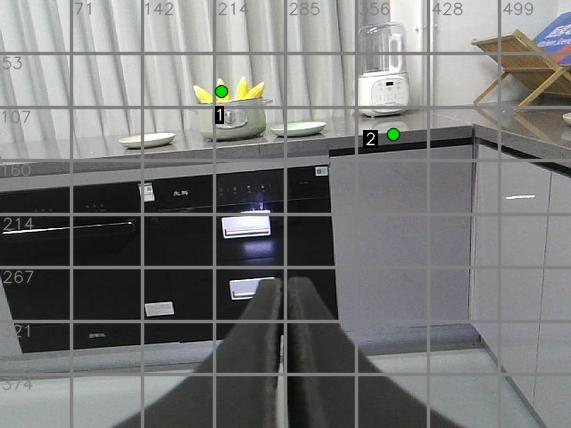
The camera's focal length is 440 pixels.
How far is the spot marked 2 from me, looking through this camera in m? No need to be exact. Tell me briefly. Somewhere near 1.4 m.
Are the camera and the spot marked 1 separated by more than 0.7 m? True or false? true
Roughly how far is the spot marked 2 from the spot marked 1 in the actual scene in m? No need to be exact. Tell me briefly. I'd say 0.7 m.
